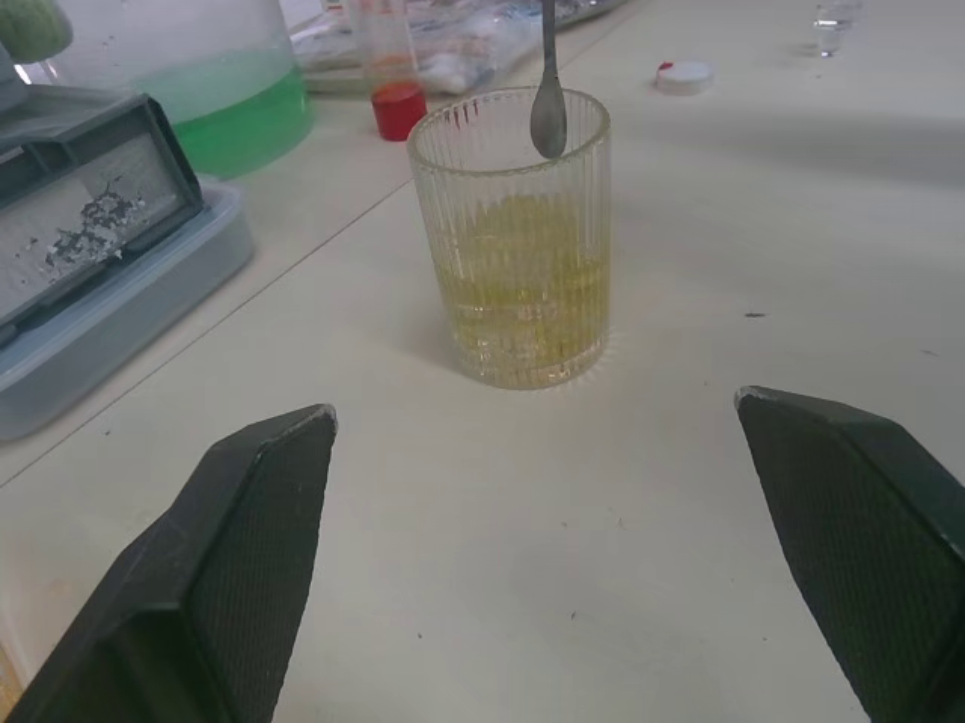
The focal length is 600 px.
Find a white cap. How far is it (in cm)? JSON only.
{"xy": [679, 79], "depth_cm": 40.7}
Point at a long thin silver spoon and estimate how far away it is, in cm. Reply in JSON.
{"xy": [548, 119], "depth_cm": 21.5}
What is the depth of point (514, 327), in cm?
21.1
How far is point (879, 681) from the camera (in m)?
0.068
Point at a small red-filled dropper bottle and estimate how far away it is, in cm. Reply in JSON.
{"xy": [380, 26], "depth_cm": 38.4}
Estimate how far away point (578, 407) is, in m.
0.229
